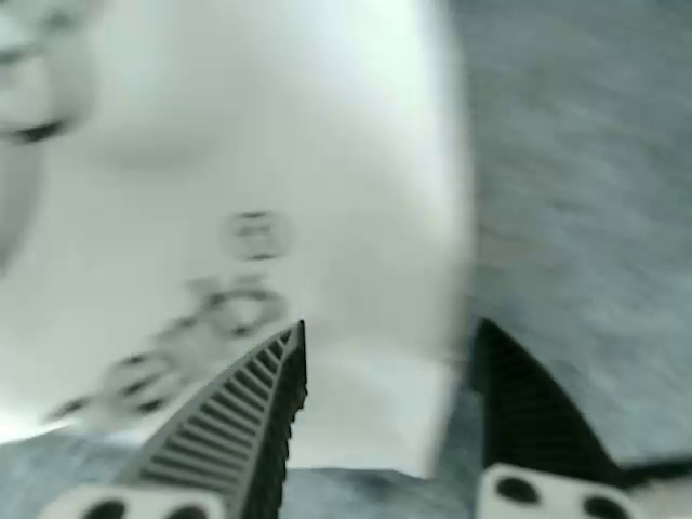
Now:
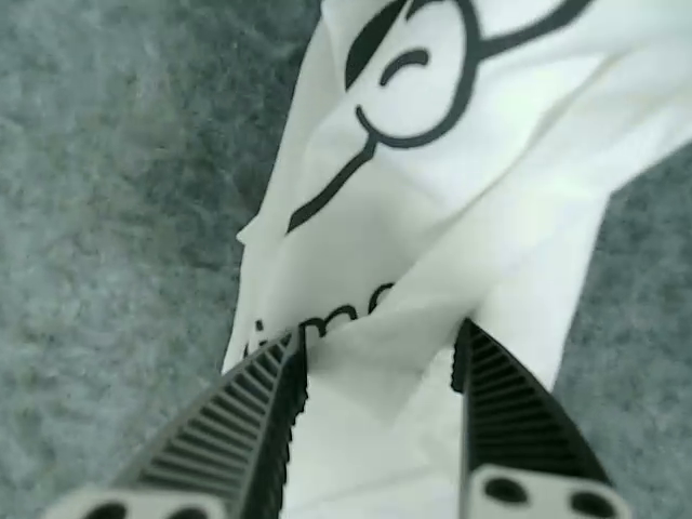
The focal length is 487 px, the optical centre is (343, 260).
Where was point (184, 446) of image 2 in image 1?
on the gripper
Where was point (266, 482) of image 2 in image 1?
on the gripper
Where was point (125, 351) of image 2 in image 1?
out of view
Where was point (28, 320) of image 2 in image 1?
out of view
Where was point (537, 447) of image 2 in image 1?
on the gripper
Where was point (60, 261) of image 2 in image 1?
out of view
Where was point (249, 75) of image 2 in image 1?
out of view
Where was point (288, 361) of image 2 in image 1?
on the gripper
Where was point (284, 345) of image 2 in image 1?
on the gripper
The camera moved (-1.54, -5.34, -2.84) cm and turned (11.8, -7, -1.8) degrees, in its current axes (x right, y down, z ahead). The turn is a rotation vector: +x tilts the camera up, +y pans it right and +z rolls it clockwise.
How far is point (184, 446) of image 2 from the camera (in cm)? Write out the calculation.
Match in image 1: it moves with the camera, so can't triangulate
Depth: about 8.8 cm
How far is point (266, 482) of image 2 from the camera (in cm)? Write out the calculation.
Match in image 1: it moves with the camera, so can't triangulate
Depth: about 8.8 cm
